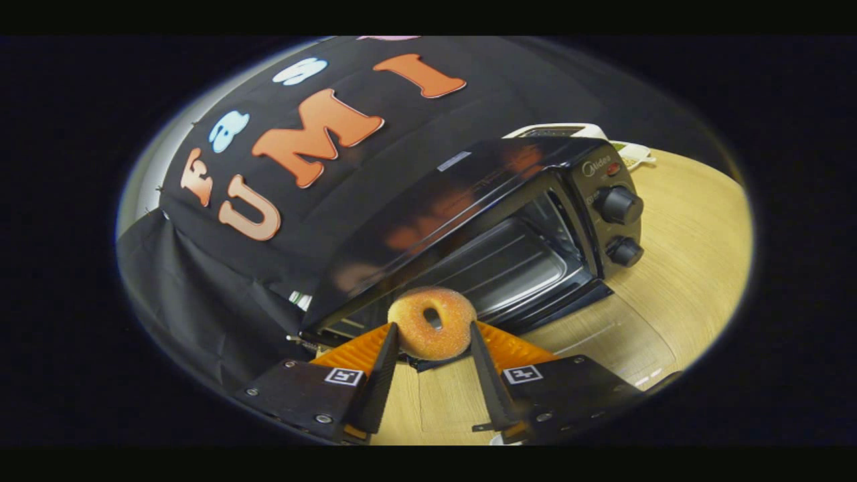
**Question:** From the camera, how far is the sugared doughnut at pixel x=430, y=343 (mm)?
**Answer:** It's 129 mm away.

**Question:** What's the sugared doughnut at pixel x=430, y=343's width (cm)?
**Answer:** My estimate is 5.0 cm.

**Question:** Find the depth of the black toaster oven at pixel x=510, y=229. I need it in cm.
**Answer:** Approximately 28.6 cm.

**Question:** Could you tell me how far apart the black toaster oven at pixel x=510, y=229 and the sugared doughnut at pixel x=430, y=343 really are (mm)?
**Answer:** About 215 mm, straight-line.

